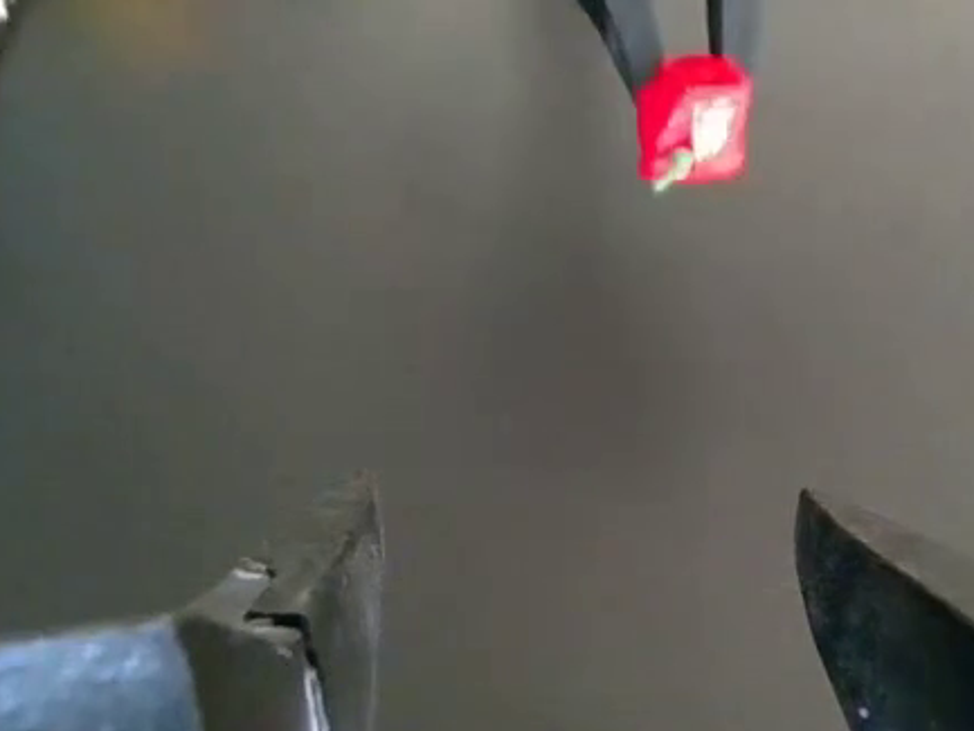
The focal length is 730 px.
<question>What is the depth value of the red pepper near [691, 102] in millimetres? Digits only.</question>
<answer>195</answer>
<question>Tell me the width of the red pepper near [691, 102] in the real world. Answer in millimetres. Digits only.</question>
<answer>31</answer>
